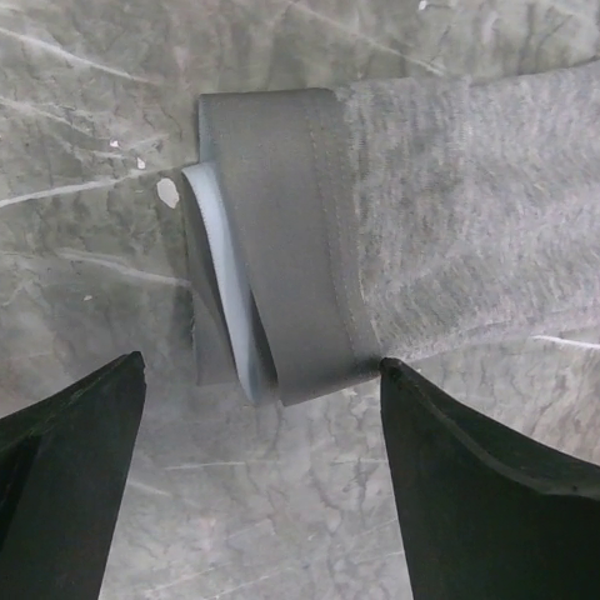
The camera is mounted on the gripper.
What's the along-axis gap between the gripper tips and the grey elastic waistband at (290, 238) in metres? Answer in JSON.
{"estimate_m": 0.015}
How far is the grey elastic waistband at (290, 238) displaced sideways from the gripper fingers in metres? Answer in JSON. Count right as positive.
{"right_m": 0.009}
